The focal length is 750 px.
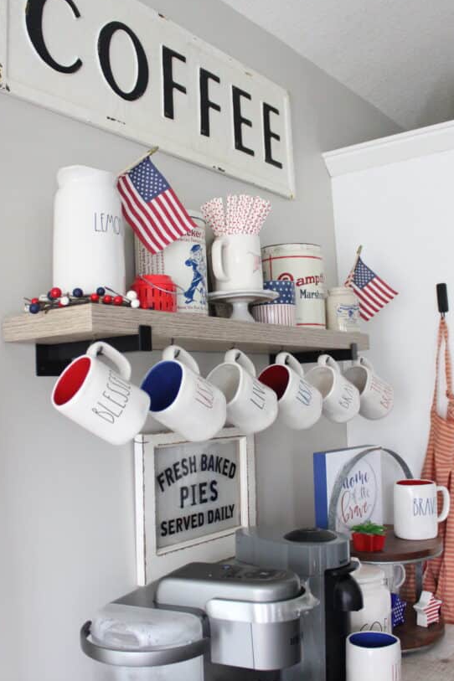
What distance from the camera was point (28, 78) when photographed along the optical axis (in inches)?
42.6

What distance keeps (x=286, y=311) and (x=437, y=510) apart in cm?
67

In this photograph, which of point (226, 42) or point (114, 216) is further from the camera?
point (226, 42)

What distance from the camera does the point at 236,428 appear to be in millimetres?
1437

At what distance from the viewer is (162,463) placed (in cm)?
126

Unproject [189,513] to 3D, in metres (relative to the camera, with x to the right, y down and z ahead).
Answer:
(-0.07, 0.30, 1.31)

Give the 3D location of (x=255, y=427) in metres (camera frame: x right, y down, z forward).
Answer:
(0.04, 0.14, 1.17)

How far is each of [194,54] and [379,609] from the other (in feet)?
3.51

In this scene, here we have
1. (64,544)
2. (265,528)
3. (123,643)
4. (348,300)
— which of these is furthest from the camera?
(348,300)

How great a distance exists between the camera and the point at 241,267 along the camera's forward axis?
1.27 metres

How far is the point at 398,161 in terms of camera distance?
184cm

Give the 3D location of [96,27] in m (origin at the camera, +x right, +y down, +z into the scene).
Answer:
(-0.21, -0.51, 1.20)

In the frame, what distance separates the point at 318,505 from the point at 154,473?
425mm

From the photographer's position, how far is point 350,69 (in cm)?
189

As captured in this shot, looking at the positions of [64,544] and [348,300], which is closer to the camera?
[64,544]

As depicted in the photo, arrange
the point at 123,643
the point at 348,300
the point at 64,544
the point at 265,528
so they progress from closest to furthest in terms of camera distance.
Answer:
the point at 123,643, the point at 64,544, the point at 265,528, the point at 348,300

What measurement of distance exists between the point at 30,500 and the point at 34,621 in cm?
17

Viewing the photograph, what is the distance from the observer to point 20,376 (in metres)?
1.04

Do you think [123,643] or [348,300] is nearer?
[123,643]

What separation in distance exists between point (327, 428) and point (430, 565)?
39 cm

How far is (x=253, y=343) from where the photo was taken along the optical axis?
1.25 metres

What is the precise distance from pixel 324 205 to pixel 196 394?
1.01m

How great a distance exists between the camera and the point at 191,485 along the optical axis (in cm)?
131
